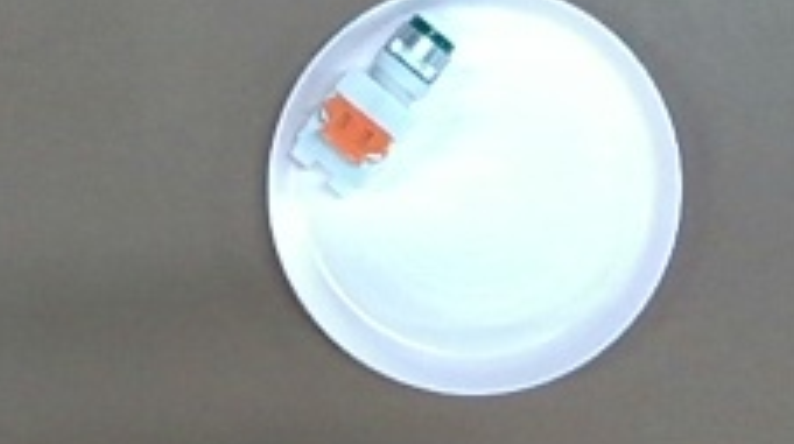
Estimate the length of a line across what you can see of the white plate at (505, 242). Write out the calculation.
Physical span ≈ 18.3 cm
Edges: (271, 188), (680, 188)
Span in the image = 680 - 271 = 409 px
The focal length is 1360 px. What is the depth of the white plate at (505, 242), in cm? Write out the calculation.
Distance from the camera = focal length × physical span / span in the image = 1360 × 18.3 / 409 = 60.9 cm
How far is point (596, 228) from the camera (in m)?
0.617
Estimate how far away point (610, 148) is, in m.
0.613
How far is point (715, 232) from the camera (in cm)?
62.0
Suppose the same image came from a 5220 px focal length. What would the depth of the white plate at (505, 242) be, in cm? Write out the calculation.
Distance from the camera = focal length × physical span / span in the image = 5220 × 18.3 / 409 = 233.6 cm
